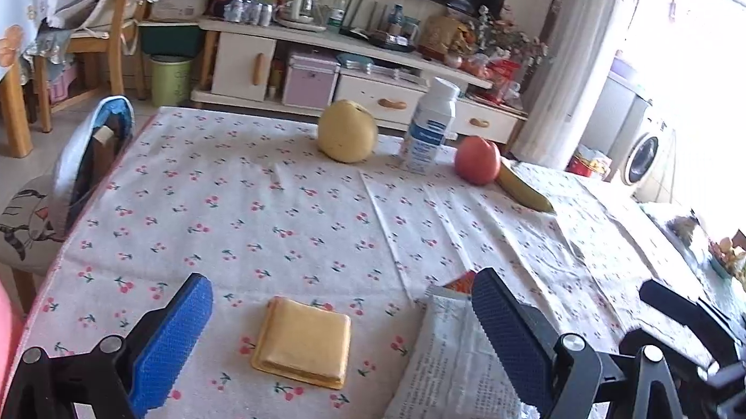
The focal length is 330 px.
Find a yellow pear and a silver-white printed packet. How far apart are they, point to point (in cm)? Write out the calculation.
Yellow pear: pixel (347, 130), depth ≈ 40.2 cm
Silver-white printed packet: pixel (453, 384), depth ≈ 17.3 cm
Gap across the image ≈ 20.6 cm
Depth gap = 40.2 − 17.3 = 22.9 cm
Straight-line distance = √(gap across the image² + depth gap²) = √(20.6² + 22.9²) = 30.8 cm
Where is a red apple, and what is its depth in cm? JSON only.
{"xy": [478, 159], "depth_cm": 45.8}
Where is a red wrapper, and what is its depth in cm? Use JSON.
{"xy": [459, 281], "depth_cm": 26.9}
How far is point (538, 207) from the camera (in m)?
0.448
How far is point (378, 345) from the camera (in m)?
0.220
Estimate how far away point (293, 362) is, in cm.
18.5
